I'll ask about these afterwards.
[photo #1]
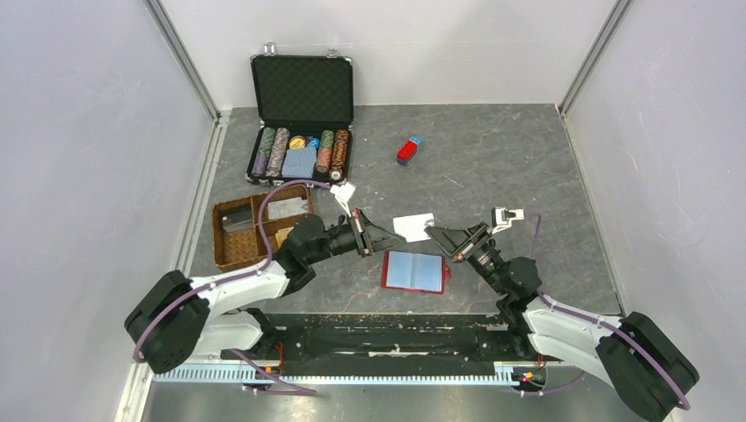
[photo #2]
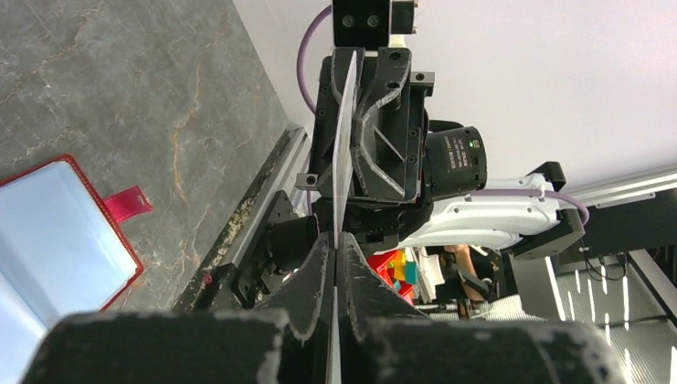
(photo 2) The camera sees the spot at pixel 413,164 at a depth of 24 cm.
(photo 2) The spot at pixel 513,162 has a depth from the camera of 72 cm.
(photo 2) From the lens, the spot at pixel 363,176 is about 20 cm away.
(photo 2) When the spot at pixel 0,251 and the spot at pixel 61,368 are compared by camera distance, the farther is the spot at pixel 0,251.
